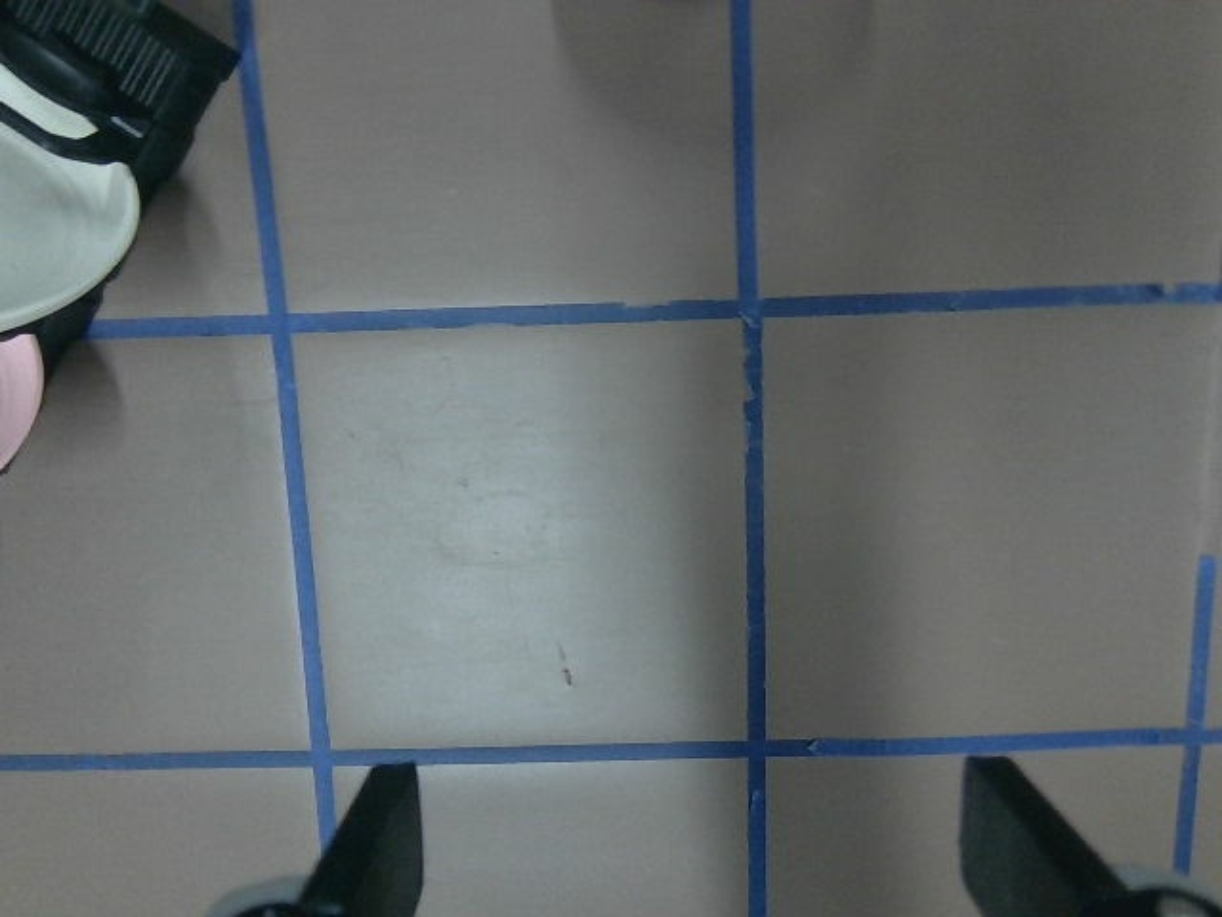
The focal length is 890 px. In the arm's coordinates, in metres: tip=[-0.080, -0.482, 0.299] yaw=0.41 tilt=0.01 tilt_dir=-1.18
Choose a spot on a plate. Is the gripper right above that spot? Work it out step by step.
Plate: at (27, 381)
Spot straight below the gripper: (644, 496)
Gap right in the image ≈ -0.289 m
Gap up in the image ≈ 0.069 m
Image right, in the arm's axes = (cos(yaw), sin(yaw)) = (cos(0.41), sin(0.41)) = (0.917, 0.399)
Image up, in the arm's axes = (-sin(yaw), cos(yaw)) = (-0.399, 0.917)
Move = gap right × image right + gap up × image up = -0.289 × (0.917, 0.399) + 0.069 × (-0.399, 0.917) = (-0.293, -0.052) m
Target = tip + move = (-0.080, -0.482) + (-0.293, -0.052) = (-0.373, -0.534) m
Length of the move = √((-0.293)² + (-0.052)²) = 0.298 m
Lined up (within 0.02 m)? 0.298 ≥ 0.02, so no
